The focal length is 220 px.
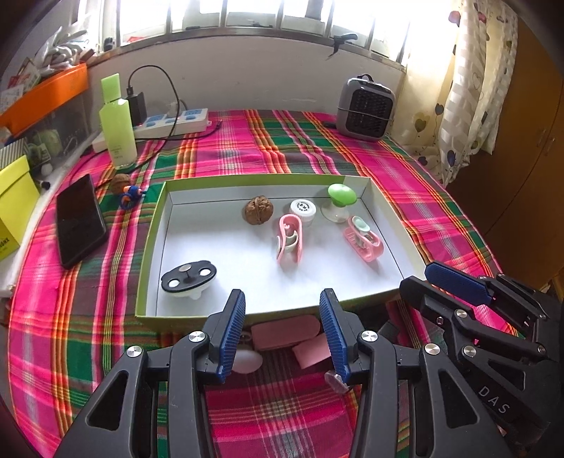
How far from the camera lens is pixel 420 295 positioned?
4.36 inches

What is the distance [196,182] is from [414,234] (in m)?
0.266

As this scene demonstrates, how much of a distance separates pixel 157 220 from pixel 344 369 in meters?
0.187

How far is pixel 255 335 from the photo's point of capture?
13.8 cm

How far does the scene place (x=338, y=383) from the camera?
11.8cm

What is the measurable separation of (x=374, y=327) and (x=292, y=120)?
434 millimetres

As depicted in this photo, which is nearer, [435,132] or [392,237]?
[392,237]

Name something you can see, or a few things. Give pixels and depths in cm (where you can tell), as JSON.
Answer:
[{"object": "green-rimmed white box", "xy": [154, 226], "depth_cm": 16.8}, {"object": "walnut", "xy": [258, 210], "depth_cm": 20.4}, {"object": "green bottle", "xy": [117, 127], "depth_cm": 21.4}, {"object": "white cap", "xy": [303, 210], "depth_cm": 21.5}, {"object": "black phone", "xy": [80, 220]}, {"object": "white ball", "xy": [246, 361], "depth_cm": 12.4}]

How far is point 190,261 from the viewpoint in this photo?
0.184 m

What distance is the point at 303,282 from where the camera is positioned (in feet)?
0.614

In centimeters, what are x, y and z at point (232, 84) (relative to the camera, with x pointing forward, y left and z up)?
(44.7, 12.8, 40.1)

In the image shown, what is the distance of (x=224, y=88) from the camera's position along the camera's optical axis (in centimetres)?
44.9

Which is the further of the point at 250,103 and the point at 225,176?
the point at 250,103

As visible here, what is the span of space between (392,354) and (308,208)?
0.561 ft

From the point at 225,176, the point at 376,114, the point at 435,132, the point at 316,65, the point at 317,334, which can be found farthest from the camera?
the point at 435,132

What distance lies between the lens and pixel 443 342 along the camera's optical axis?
15.9cm

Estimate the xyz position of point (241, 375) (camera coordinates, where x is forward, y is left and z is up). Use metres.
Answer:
(0.133, 0.030, -0.098)

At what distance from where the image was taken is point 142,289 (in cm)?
13.1
